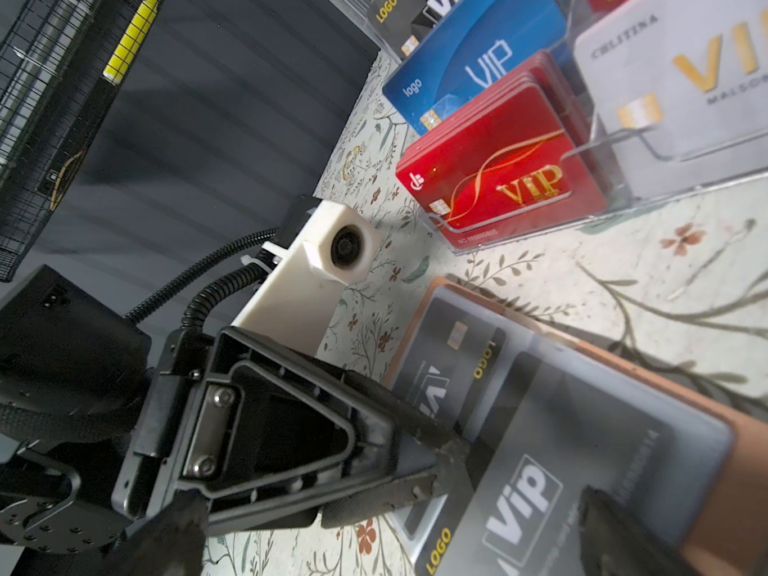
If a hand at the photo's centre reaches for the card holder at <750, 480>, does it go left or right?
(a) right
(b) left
(a)
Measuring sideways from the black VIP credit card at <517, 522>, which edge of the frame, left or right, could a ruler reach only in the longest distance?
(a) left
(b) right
(a)
